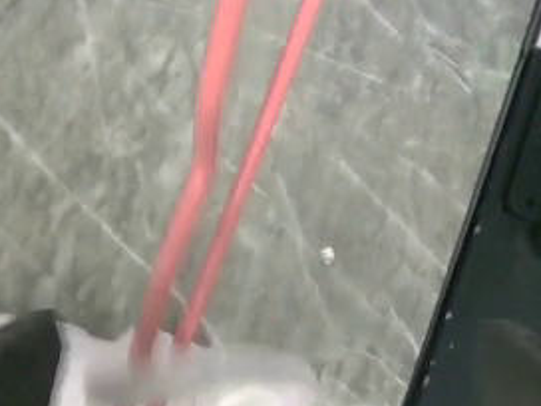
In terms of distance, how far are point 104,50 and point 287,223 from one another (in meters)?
0.14

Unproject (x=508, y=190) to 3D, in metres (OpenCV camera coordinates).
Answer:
(0.148, -0.008, 0.480)

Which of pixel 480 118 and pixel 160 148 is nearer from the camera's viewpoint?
pixel 160 148

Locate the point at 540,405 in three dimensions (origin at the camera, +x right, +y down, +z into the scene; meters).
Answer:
(0.039, 0.029, 0.110)

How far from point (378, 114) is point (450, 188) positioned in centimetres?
6.4

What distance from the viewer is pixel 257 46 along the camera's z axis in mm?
477

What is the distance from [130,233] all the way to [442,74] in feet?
0.73

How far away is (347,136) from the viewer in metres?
0.47

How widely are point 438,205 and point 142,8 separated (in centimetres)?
21.3

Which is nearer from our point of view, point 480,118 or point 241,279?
point 241,279

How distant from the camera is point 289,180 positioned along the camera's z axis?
460 mm

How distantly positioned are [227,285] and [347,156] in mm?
108

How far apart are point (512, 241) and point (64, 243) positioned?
266 mm

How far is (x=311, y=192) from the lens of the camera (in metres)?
0.46

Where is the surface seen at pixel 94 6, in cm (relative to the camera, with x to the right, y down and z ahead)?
(-10.1, -11.3, 46.1)

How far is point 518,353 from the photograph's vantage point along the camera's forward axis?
0.401 ft

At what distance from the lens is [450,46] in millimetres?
506

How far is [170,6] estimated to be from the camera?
0.47 metres

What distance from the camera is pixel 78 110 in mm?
444

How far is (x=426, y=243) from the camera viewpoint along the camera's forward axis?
18.46 inches
